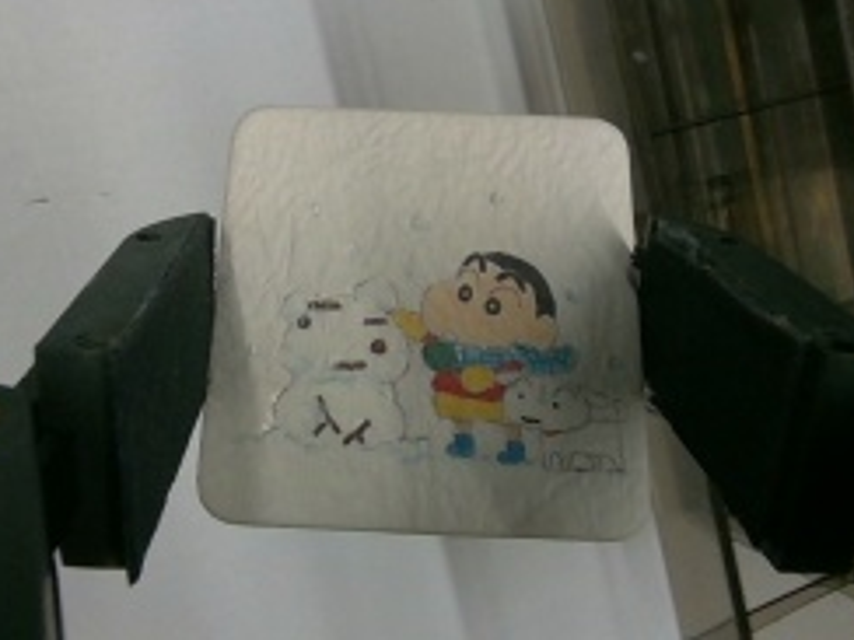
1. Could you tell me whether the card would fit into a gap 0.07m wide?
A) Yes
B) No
A)
